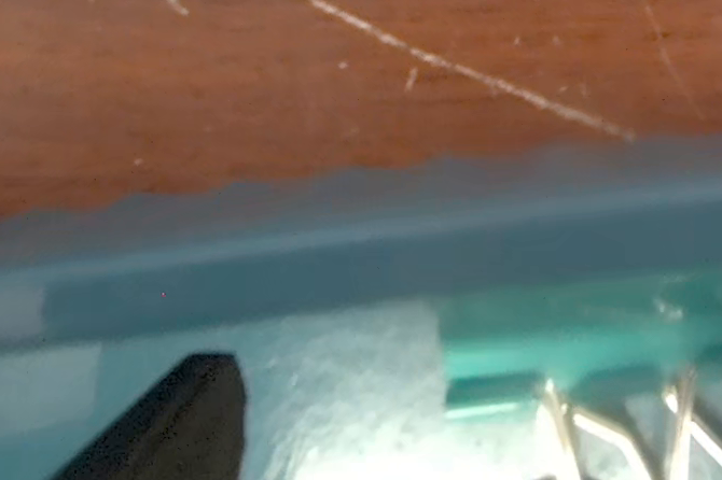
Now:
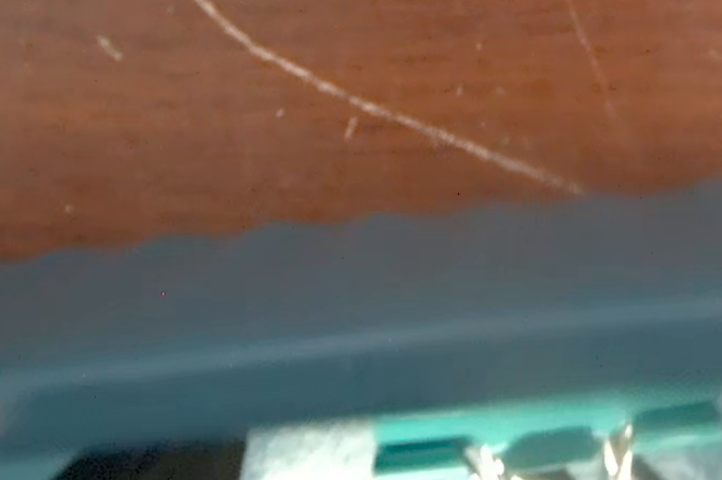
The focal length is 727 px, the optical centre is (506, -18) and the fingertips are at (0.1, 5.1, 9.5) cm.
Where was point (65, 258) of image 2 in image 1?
[138, 207]
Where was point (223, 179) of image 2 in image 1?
[288, 130]
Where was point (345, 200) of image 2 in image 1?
[407, 149]
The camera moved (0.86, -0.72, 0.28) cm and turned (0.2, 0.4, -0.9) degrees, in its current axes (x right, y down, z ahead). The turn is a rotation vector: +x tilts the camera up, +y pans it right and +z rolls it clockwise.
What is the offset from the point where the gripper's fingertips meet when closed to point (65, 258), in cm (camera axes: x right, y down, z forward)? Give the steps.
Same point in image 1: (138, 207)
Lens distortion: small
With the camera's turn undone = (138, 207) rotated by (-0.2, -0.4, 0.9) degrees = (128, 205)
Shift in x = 128 - 65 = 63 px
Pixels from centre = 128 - 506 = -378 px
Depth = (focal length · move right - pixels from centre · move ahead) / shift = (727 · 0.86 - (-378) · 0.28) / 63 = (625.22 - (-105.84)) / 63 = 731.06 / 63 = 11.6 cm
Right of the camera ≈ -7.1 cm
Down from the camera ≈ 4.1 cm
From the fingertips = (right, down, depth) - fingertips = (-7.1, 4.1, 11.6) - (0.1, 5.1, 9.5) = (-7.2, -1.0, 2.1) cm
Would closing now pinch that exact spot? no
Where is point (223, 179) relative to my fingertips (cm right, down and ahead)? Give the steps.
Same point in image 1: (288, 130)
Lens distortion: small
With the camera's turn undone = (288, 130) rotated by (-0.2, -0.4, 0.9) degrees = (280, 129)
Shift in x = 280 - 223 = 57 px
Pixels from centre = 280 - 506 = -226 px
Depth = (focal length · move right - pixels from centre · move ahead) / shift = (727 · 0.86 - (-226) · 0.28) / 57 = (625.22 - (-63.28)) / 57 = 688.5 / 57 = 12.1 cm
Right of the camera ≈ -4.7 cm
Down from the camera ≈ 3.1 cm
From the fingertips = (right, down, depth) - fingertips = (-4.7, 3.1, 12.1) - (0.1, 5.1, 9.5) = (-4.8, -2.0, 2.6) cm
Would closing now pinch that exact spot? no
